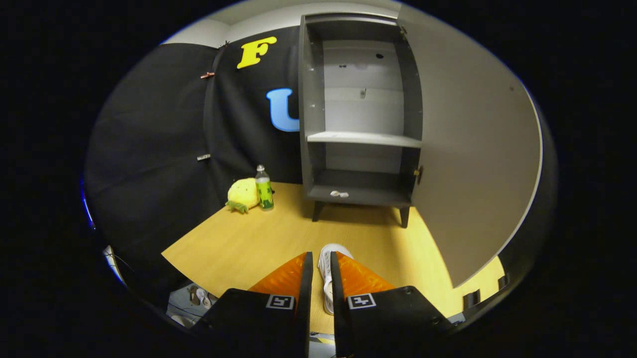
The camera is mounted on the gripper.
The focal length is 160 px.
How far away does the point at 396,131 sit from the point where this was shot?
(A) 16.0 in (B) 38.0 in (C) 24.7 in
C
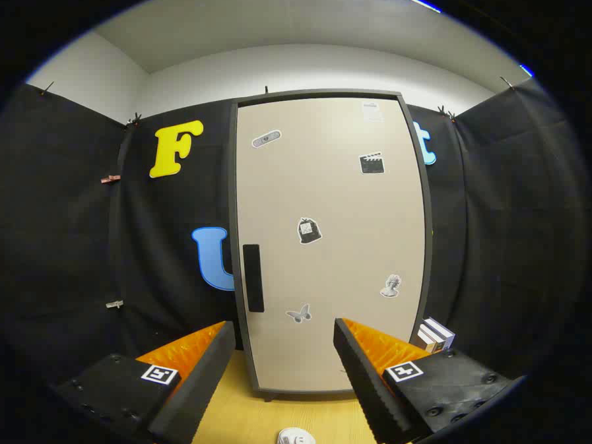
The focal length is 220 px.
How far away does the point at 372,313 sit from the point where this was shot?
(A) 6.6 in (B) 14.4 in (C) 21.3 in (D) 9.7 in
B
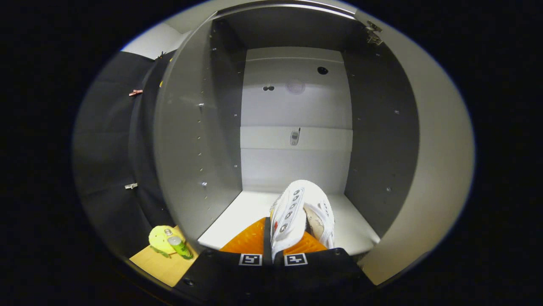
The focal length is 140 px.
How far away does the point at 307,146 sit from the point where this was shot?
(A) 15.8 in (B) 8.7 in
A
